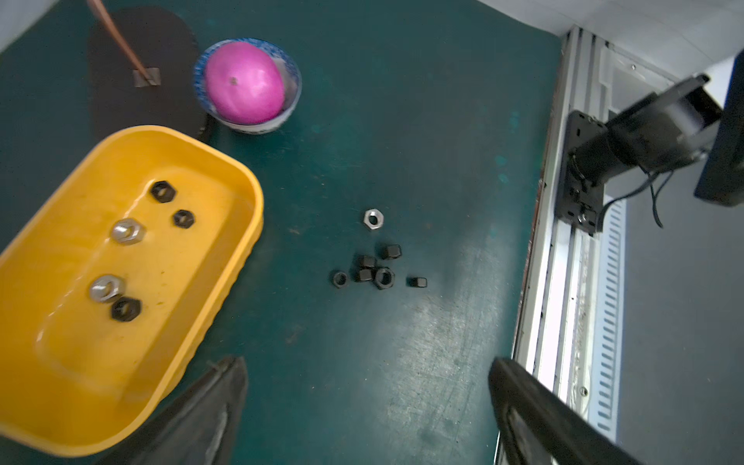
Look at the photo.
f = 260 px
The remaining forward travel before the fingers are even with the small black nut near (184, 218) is 20.3 cm.
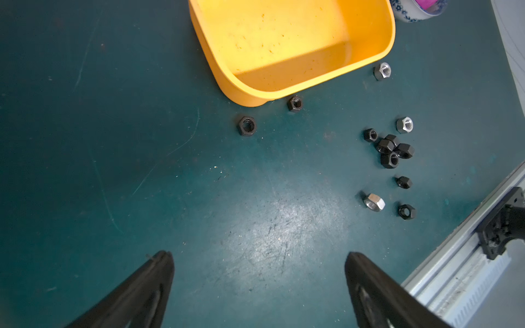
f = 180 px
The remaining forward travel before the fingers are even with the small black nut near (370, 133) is 21.1 cm.
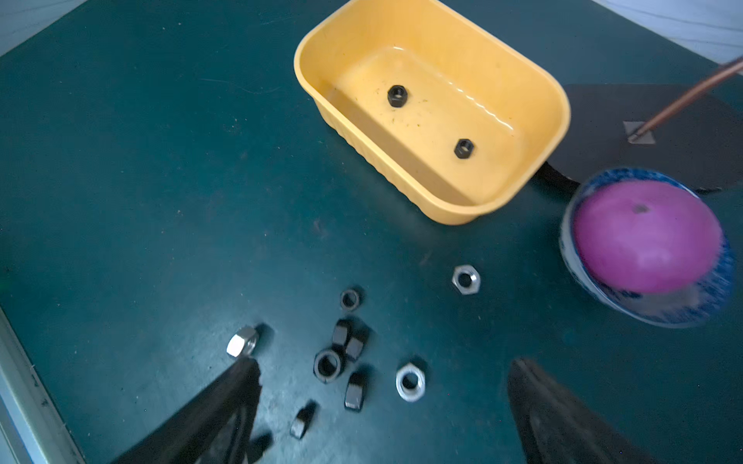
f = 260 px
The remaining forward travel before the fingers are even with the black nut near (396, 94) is 29.2 cm.
